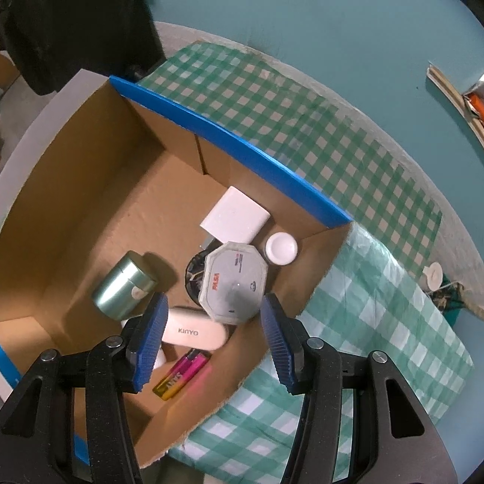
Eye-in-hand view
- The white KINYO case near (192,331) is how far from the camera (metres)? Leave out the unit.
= 0.200
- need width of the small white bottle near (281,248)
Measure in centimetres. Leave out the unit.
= 2.8
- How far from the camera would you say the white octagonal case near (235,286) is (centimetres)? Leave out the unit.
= 18.2
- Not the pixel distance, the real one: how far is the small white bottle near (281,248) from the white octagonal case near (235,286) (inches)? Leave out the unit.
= 1.9
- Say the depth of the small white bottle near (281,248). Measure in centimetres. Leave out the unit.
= 18.2
